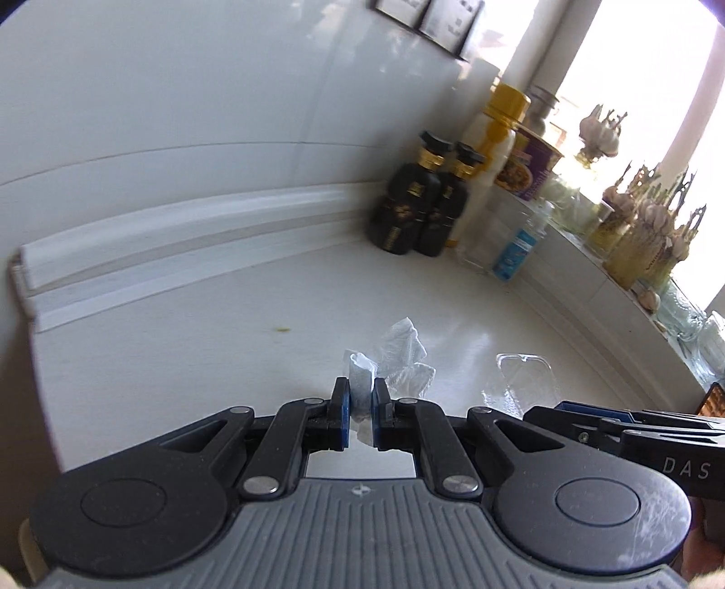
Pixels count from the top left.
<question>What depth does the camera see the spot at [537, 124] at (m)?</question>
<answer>approx. 0.371 m</answer>
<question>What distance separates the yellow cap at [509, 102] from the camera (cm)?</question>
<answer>approx. 29.9 cm</answer>
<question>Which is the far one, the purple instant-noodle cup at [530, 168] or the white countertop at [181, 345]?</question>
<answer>the purple instant-noodle cup</answer>
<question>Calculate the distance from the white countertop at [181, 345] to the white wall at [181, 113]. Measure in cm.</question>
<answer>approx. 15.3 cm</answer>
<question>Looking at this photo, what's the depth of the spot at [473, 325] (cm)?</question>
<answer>approx. 33.1 cm</answer>
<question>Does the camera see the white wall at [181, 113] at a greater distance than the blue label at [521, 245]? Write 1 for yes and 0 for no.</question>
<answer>0</answer>
